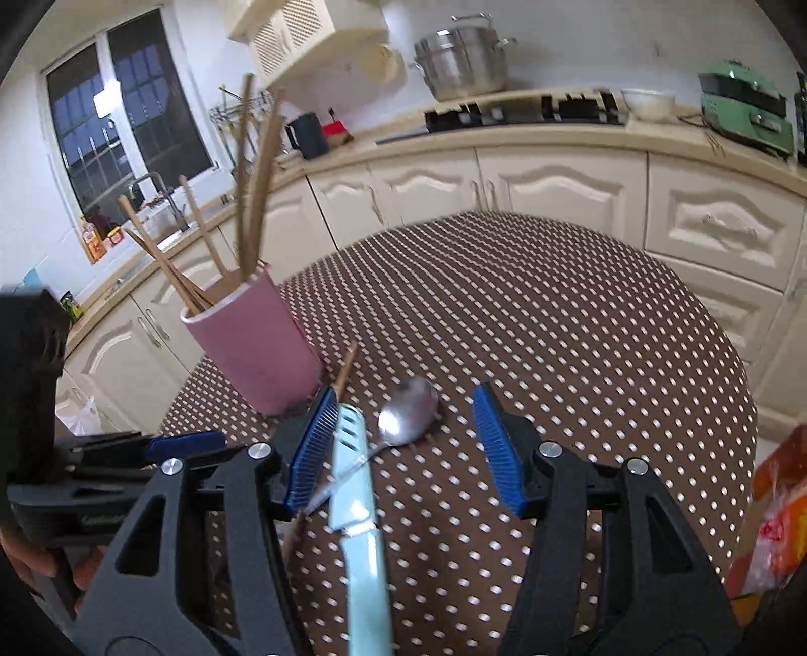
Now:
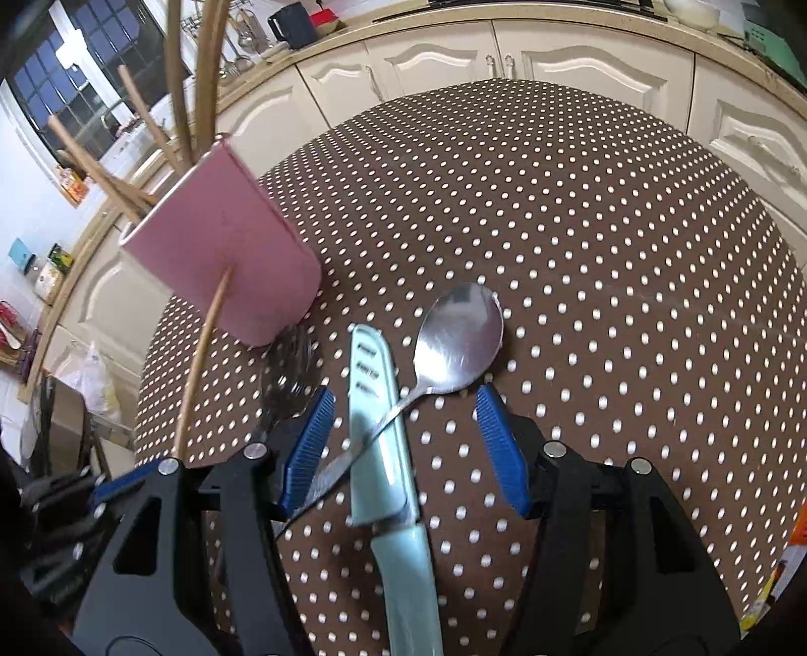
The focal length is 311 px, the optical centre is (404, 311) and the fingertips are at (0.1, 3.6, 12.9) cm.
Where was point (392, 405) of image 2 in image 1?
[364, 454]
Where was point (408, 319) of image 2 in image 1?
[380, 402]
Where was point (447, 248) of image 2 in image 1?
[415, 356]
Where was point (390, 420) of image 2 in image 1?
[362, 463]
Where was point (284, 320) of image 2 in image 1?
[292, 398]
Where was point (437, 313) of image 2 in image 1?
[399, 396]
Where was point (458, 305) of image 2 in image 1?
[413, 392]
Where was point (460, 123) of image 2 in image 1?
[438, 256]
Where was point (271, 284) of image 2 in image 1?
[284, 371]
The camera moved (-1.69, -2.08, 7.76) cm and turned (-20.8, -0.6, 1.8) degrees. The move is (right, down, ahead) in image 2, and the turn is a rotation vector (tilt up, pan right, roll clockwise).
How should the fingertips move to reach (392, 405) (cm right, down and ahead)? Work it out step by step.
Match in image 1: (364, 454)
Lens distortion: too large to triangulate
Estimated depth ≈ 13.9 cm
Right of the camera = (x − centre x) × depth ÷ focal length = (392 − 404) × 13.9 ÷ 311 = -0.5 cm
Down from the camera = (y − centre y) × depth ÷ focal length = (405 − 311) × 13.9 ÷ 311 = 4.2 cm
Offset = (right, down, depth) − fingertips = (-0.5, 4.2, 13.9) − (0.1, 3.6, 12.9) = (-0.6, 0.6, 1.0) cm
Between the fingers? maybe
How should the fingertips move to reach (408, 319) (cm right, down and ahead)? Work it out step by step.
Match in image 1: (380, 402)
Lens distortion: too large to triangulate
Estimated depth ≈ 16.6 cm
Right of the camera = (x − centre x) × depth ÷ focal length = (408 − 404) × 16.6 ÷ 311 = 0.2 cm
Down from the camera = (y − centre y) × depth ÷ focal length = (319 − 311) × 16.6 ÷ 311 = 0.4 cm
Offset = (right, down, depth) − fingertips = (0.2, 0.4, 16.6) − (0.1, 3.6, 12.9) = (0.1, -3.2, 3.7) cm
Between the fingers? no
